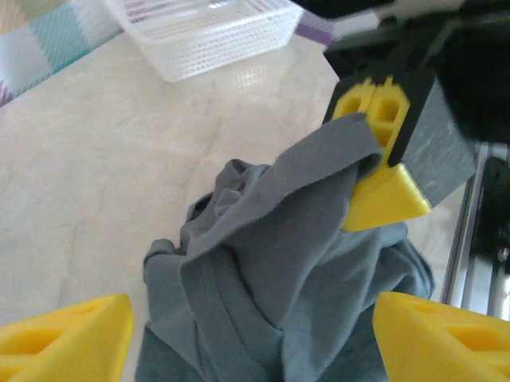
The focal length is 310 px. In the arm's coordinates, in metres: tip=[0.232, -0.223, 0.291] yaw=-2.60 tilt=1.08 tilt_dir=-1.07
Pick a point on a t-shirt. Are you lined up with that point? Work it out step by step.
T-shirt: at (271, 263)
Going straight down, the gripper lands at: (241, 358)
Gap right in the picture ≈ 0.013 m
Gap up in the picture ≈ 0.038 m
Picture right, in the arm's axes = (cos(yaw), sin(yaw)) = (cos(-2.60), sin(-2.60)) = (-0.857, -0.516)
Picture up, in the arm's axes = (-sin(yaw), cos(yaw)) = (0.516, -0.857)
Move = gap right × picture right + gap up × picture up = 0.013 × (-0.857, -0.516) + 0.038 × (0.516, -0.857) = (0.008, -0.039) m
New position = tip + move = (0.232, -0.223) + (0.008, -0.039) = (0.240, -0.262) m
Distance to move = √(0.008² + (-0.039)²) = 0.040 m
Lined up (within 0.02 m)? 0.040 ≥ 0.02, so no
